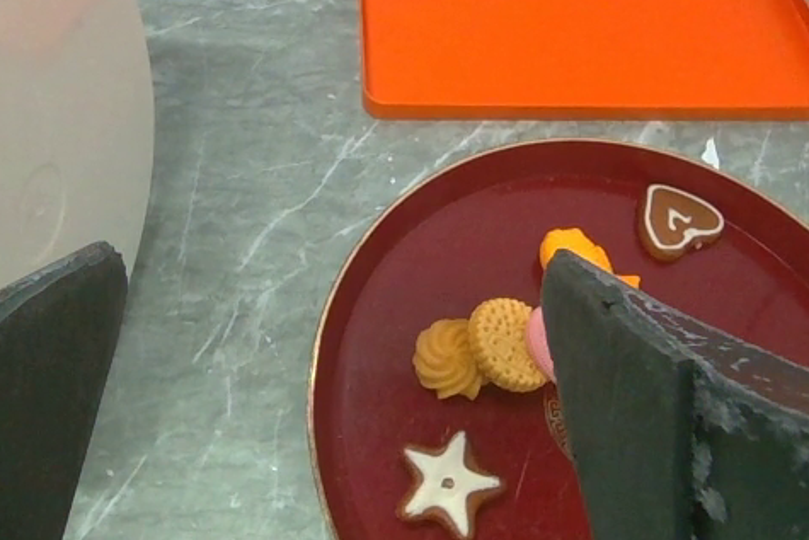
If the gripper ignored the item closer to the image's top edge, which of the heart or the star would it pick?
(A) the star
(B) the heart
(A) the star

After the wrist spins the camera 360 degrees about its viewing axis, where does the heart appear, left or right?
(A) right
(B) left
(A) right

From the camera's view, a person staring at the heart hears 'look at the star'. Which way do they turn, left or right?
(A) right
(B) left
(B) left

